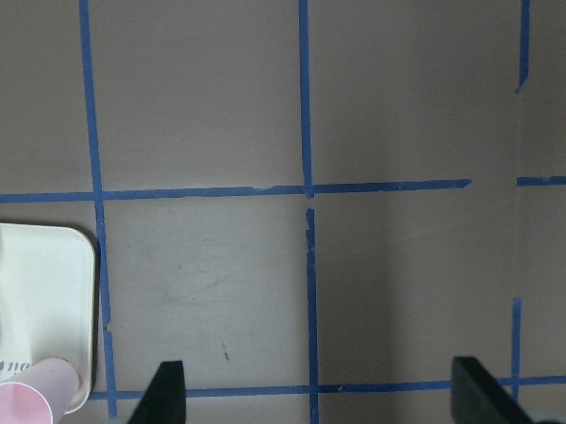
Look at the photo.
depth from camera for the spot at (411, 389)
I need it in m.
0.525 meters
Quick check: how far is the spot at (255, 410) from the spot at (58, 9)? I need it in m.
0.510 meters
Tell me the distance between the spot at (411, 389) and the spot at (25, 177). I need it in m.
0.514 meters
